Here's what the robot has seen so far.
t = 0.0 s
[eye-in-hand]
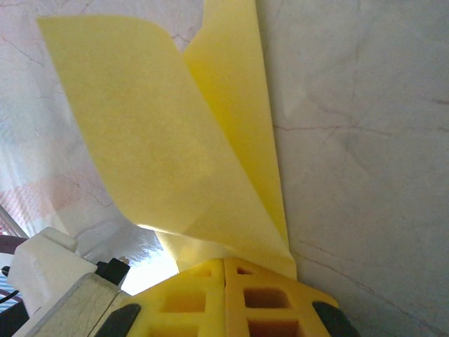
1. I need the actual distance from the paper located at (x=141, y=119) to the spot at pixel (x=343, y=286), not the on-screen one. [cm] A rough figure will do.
Approximately 7 centimeters.
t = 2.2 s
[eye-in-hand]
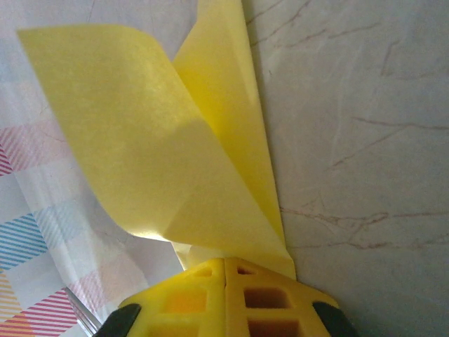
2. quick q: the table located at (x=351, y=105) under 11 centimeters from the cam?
Yes.
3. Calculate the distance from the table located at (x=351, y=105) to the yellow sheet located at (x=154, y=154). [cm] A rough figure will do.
Approximately 5 centimeters.
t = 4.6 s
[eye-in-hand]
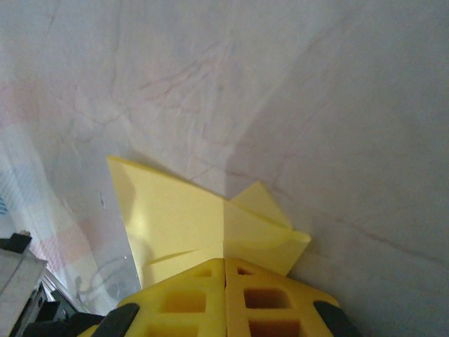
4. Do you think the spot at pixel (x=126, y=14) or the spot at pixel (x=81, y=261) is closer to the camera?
The spot at pixel (x=126, y=14).
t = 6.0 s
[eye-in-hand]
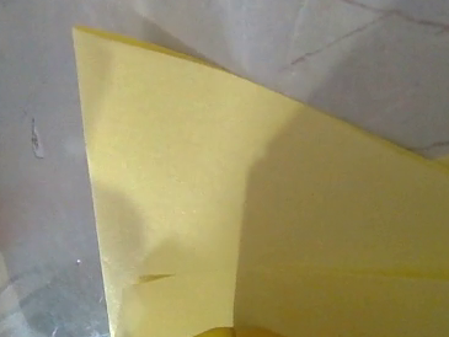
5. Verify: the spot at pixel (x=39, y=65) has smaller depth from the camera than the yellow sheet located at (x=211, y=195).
No.
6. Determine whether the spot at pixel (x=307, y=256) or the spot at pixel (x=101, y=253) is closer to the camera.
The spot at pixel (x=307, y=256).
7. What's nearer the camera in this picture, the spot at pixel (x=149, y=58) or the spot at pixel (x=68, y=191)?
The spot at pixel (x=149, y=58).
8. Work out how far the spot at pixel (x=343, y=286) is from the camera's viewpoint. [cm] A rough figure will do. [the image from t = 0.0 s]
Approximately 7 centimeters.
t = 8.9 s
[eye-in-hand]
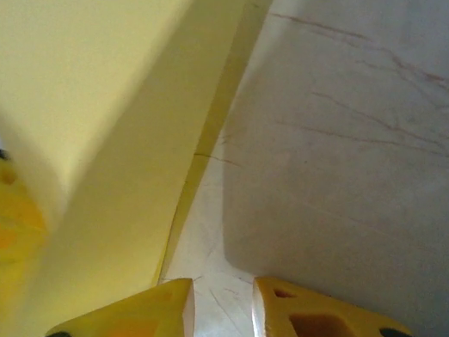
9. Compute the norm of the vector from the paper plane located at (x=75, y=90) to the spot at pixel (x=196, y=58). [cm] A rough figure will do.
Approximately 6 centimeters.
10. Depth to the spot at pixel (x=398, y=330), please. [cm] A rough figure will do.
Approximately 6 centimeters.
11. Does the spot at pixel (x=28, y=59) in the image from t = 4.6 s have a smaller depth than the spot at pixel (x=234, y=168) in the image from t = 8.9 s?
No.
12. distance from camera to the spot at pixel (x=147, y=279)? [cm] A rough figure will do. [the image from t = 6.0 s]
Approximately 11 centimeters.
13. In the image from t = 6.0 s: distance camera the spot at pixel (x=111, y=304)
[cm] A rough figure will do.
Approximately 13 centimeters.
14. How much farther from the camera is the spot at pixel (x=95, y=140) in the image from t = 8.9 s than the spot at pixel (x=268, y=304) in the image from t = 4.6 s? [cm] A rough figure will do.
5 centimeters.
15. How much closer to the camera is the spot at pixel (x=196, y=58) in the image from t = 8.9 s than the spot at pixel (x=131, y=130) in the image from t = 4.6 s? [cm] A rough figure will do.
3 centimeters.
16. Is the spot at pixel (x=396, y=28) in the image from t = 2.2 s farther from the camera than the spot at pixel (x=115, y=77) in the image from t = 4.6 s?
No.
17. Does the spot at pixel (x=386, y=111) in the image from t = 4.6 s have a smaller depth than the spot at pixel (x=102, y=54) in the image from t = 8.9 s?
Yes.
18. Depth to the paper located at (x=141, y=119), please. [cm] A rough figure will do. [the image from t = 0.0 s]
Approximately 7 centimeters.
